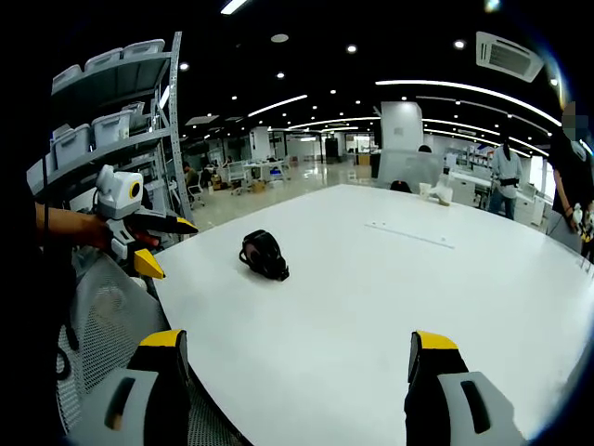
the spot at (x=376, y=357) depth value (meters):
0.20
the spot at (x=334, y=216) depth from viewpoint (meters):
0.67
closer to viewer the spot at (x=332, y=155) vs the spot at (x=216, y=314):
spot at (x=216, y=314)
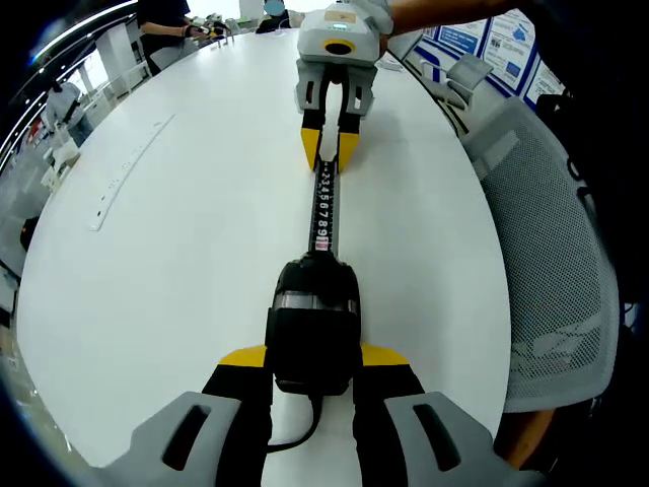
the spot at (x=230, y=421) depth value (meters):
0.05
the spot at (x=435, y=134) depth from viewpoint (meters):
0.30
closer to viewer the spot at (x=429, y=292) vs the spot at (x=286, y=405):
spot at (x=286, y=405)
